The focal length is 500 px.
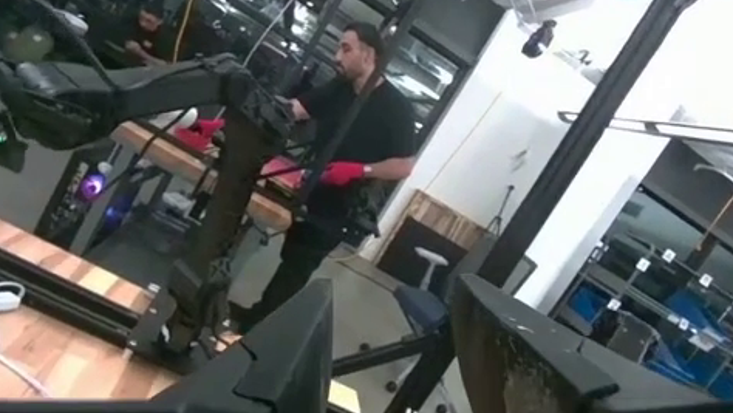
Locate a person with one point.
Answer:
[354, 132]

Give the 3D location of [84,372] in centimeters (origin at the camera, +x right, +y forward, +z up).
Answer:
(-35.8, 61.9, -21.0)

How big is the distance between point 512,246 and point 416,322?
95.74 inches

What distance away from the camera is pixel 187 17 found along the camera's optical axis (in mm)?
4406

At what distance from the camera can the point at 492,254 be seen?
744 millimetres

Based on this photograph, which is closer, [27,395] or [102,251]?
[27,395]

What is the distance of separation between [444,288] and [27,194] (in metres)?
2.681

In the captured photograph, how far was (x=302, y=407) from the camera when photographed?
69mm

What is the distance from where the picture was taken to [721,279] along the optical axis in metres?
4.679

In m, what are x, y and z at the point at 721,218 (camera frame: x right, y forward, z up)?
(3.295, 4.703, -0.115)

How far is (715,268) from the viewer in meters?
4.692

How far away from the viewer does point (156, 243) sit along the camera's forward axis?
267.4 centimetres

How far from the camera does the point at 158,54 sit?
4.337 m

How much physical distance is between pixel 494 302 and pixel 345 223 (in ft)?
6.239

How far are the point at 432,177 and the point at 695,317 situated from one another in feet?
9.018

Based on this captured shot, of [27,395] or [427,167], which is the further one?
[427,167]

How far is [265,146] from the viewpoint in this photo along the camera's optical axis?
61.9cm

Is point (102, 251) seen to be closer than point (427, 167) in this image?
Yes
